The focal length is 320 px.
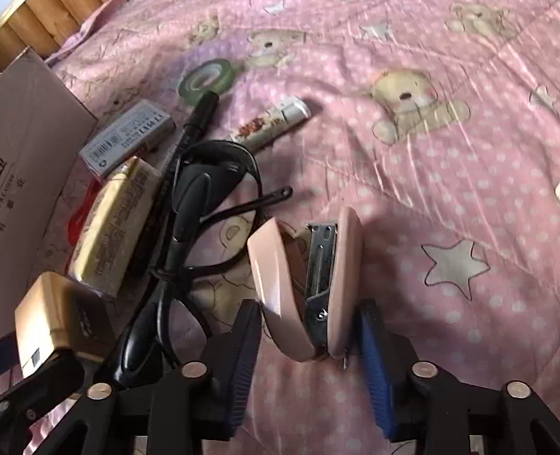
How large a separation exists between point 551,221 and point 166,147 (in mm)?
240

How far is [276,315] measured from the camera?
0.361ft

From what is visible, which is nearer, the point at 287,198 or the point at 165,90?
the point at 287,198

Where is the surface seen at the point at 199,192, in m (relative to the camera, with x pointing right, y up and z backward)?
(-0.038, 0.016, -0.149)

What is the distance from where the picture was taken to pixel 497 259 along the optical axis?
0.363 ft

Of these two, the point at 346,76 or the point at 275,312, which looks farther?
the point at 346,76

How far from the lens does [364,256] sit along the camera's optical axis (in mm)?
133

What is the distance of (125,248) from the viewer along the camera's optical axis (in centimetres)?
15.7

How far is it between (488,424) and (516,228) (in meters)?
0.09

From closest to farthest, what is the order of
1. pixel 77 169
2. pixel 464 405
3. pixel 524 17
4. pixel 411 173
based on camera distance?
1. pixel 464 405
2. pixel 411 173
3. pixel 524 17
4. pixel 77 169

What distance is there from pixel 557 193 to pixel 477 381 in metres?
0.10

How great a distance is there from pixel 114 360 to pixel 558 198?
223mm

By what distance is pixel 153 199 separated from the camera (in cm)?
17.2

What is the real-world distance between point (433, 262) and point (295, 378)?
0.241 feet

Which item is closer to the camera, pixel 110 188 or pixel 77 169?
pixel 110 188

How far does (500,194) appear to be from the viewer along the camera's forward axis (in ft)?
0.40

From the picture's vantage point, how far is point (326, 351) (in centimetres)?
11.6

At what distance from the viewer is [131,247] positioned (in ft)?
0.53

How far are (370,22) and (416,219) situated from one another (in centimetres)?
18.1

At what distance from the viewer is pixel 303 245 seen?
12.7 centimetres

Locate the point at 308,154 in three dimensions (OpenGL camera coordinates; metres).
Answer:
(0.015, 0.039, -0.168)

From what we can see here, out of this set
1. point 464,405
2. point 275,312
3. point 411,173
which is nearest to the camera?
point 464,405

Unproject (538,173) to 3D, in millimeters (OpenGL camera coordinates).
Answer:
(124, 26, -117)
